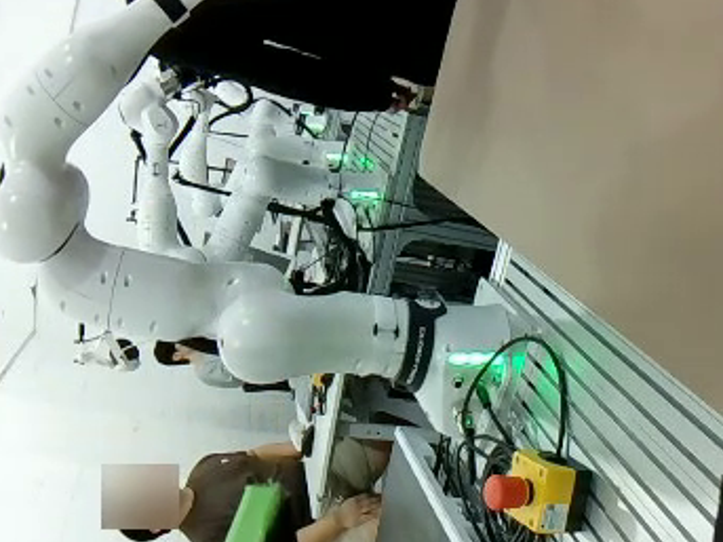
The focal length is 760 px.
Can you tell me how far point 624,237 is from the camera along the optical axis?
1.697 feet

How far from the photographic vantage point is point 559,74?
2.235 ft

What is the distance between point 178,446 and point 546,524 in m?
3.441

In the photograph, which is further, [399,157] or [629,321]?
[399,157]

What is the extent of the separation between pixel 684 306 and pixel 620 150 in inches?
6.27

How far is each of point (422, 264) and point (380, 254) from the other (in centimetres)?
32.5

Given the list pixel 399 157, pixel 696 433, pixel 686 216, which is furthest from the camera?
pixel 399 157

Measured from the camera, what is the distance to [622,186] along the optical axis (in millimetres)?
534

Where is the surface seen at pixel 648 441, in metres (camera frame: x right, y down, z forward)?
(0.268, 0.163, 0.671)

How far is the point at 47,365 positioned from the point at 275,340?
392.1 centimetres

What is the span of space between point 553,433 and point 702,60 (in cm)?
53.1

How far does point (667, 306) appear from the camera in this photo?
0.452 m

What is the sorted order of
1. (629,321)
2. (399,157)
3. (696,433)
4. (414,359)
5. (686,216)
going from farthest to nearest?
(399,157), (414,359), (696,433), (629,321), (686,216)

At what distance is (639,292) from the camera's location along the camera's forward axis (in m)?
0.488

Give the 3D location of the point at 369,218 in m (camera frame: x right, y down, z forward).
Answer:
(0.021, -0.145, 2.100)

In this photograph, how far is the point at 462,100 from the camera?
3.245ft

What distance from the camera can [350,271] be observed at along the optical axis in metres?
2.280

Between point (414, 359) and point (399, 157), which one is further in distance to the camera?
point (399, 157)

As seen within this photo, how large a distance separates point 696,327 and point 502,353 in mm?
574

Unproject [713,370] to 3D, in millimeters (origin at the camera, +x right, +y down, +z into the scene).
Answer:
(196, 56, 393)

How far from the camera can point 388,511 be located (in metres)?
1.297

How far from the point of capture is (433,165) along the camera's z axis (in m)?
1.075
